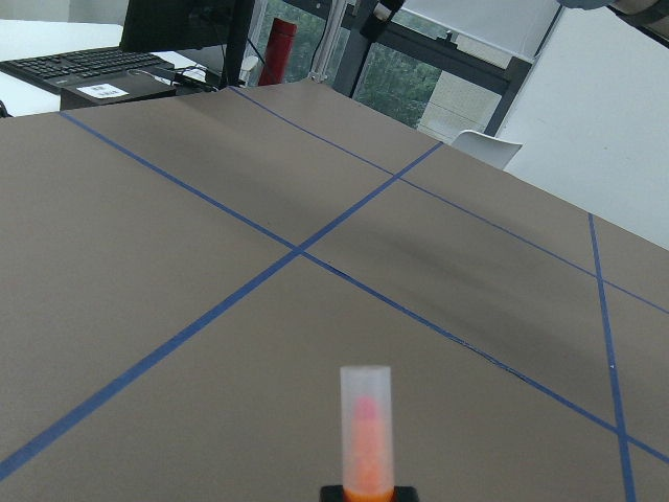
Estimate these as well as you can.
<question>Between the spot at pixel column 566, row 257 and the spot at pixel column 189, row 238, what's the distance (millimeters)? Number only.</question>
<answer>670</answer>
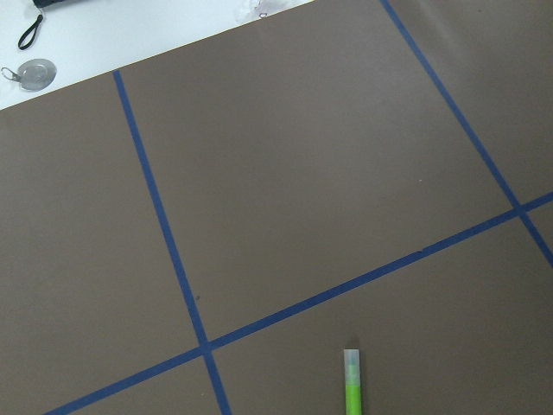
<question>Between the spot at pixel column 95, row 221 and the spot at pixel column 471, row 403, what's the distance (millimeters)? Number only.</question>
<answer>472</answer>
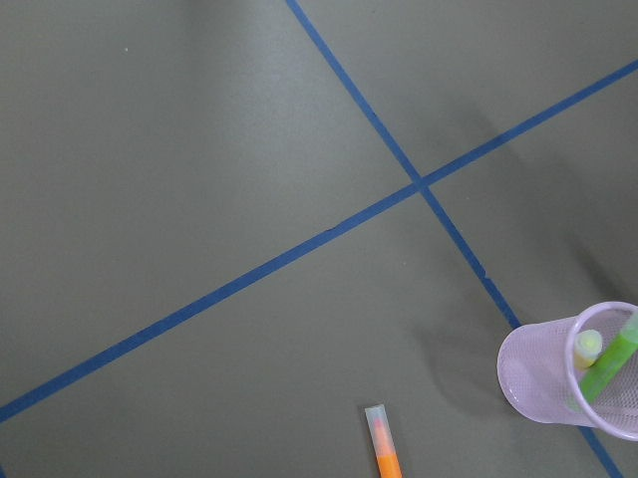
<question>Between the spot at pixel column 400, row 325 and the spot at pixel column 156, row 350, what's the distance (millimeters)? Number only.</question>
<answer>199</answer>
